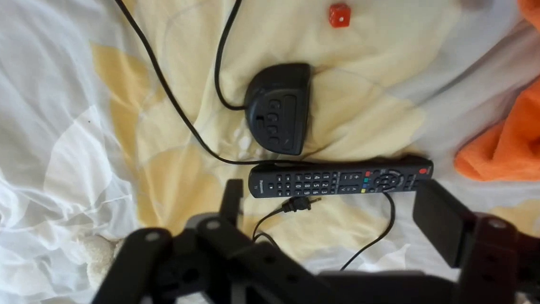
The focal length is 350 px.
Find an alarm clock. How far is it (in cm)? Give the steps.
Pixel: (281, 110)
Edge pixels: (272, 151), (278, 64)
Apparent size = √((278 − 272)² + (151 − 64)²) = 87 px
True size ≈ 9.2 cm
Depth = focal length × true size / apparent size = 350 × 9.2 / 87 = 37.0 cm
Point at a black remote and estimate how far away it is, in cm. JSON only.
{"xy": [340, 178], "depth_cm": 40.5}
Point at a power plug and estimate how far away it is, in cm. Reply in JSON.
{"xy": [297, 204], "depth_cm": 45.0}
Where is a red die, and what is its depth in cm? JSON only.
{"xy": [340, 15], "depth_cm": 30.7}
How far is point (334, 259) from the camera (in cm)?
51.3
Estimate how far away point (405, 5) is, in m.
0.307
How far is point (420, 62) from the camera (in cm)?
33.5
